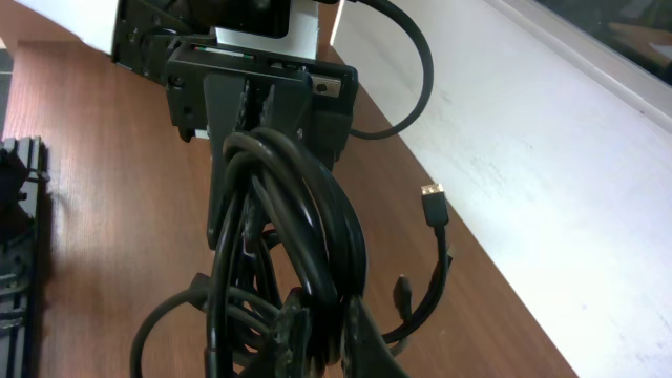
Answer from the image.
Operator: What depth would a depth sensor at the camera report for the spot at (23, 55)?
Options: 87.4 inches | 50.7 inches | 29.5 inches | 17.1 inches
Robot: 29.5 inches
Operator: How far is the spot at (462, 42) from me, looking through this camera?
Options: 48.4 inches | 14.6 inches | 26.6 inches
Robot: 26.6 inches
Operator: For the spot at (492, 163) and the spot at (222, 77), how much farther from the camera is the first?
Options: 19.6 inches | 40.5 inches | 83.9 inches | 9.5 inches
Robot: 19.6 inches
